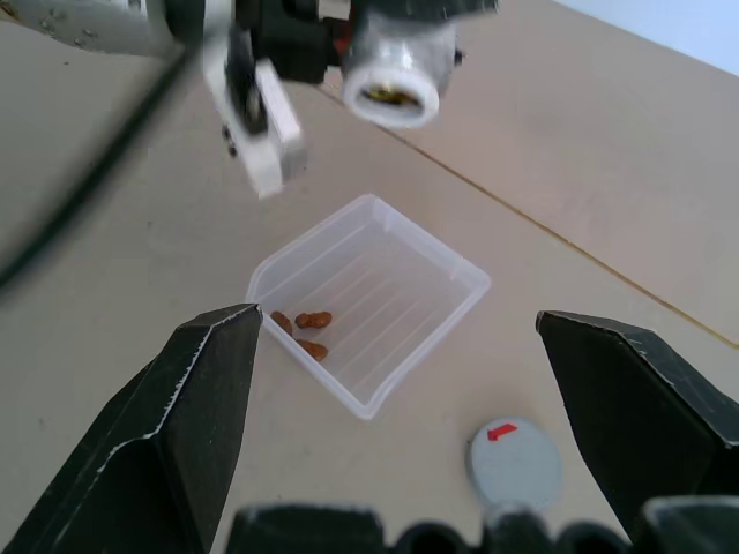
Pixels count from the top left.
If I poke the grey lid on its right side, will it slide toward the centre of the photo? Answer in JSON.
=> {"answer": "yes"}
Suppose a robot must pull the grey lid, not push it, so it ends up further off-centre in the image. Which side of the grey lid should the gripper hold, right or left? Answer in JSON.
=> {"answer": "right"}
